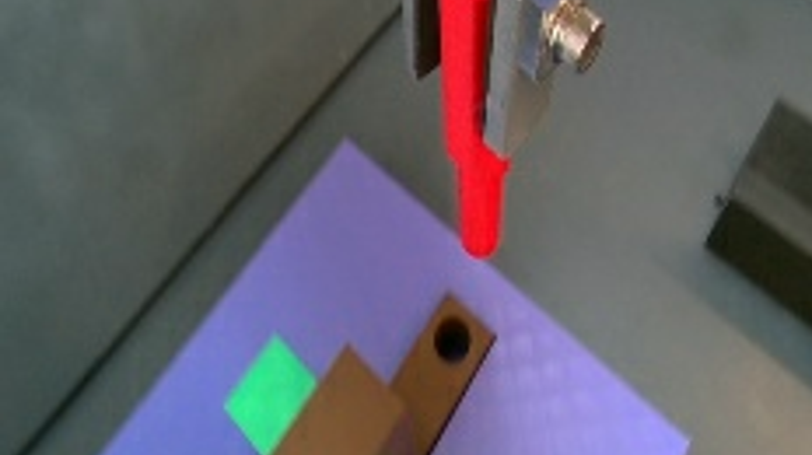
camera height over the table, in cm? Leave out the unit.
33.2
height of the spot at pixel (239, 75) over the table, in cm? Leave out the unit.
4.3
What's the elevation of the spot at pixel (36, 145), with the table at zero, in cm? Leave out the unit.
8.0
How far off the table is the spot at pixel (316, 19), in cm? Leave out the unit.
3.5
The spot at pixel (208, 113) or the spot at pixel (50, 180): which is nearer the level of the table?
spot at pixel (208, 113)
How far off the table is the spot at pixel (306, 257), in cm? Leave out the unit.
5.4
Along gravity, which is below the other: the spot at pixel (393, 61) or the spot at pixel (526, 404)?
spot at pixel (393, 61)
